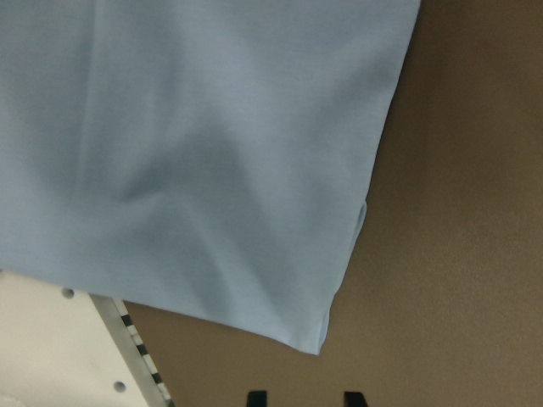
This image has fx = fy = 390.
At what distance from the camera does the spot at column 30, row 382 appear (centimeters)?
26.1
Based on this photo, what's the distance between the spot at column 232, row 374 and the spot at column 30, row 382 (centimeters)?
14.1
does the camera sit more than 36 cm from the spot at column 467, row 236
nope
Depth estimate for the spot at column 312, row 119, please. In centimeters, please.
19.4
Is the spot at column 232, row 374 located more distant from the camera compared to the spot at column 119, row 46?
yep
Can you tell if the spot at column 373, row 98 is more than 44 cm away from the camera?
nope
Give the depth of the spot at column 86, row 344 relative to the camera. In centimeters, please.
25.0
Estimate the true distance between the spot at column 373, row 98 and the spot at column 312, row 119. In centimeters, please.
3.1
